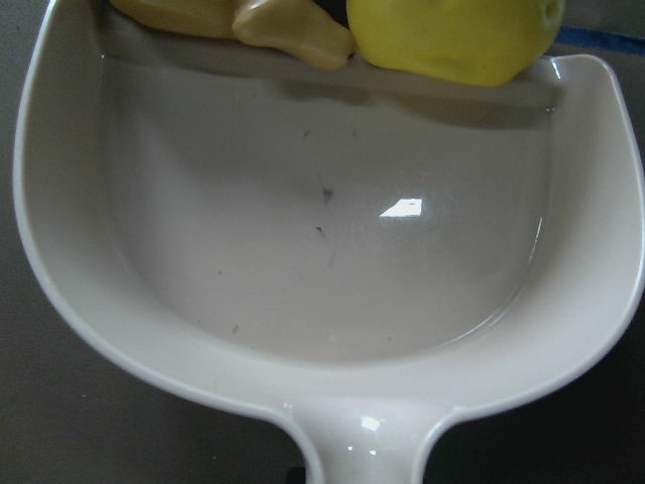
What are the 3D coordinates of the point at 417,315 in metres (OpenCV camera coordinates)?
(0.043, 0.032, 0.212)

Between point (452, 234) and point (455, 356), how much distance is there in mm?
56

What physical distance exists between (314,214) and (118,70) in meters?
0.110

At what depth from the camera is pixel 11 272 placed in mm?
195

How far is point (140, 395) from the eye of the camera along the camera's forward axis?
195 millimetres

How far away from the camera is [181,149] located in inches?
8.24

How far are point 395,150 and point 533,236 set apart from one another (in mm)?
78

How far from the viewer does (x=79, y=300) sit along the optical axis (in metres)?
0.172

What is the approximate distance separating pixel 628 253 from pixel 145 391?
204 millimetres

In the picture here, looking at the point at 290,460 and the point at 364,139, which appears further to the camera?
the point at 364,139

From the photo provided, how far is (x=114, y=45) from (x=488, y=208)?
0.187m

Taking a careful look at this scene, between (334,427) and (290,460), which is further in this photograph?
(290,460)

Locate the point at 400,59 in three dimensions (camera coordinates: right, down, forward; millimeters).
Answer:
(33, -80, 202)

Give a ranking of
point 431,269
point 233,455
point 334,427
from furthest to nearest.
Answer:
1. point 431,269
2. point 233,455
3. point 334,427

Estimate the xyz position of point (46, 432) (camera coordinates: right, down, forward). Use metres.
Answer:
(-0.112, 0.076, 0.189)

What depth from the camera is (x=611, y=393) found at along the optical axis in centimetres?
22.0

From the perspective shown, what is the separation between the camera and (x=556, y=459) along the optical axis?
212 mm

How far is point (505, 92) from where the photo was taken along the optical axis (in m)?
0.233

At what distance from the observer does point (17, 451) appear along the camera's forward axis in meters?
0.186

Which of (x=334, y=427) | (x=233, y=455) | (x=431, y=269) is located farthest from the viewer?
(x=431, y=269)

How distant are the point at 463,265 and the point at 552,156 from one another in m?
0.072

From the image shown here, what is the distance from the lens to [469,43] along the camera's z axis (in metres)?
0.190

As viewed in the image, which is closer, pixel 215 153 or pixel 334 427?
pixel 334 427
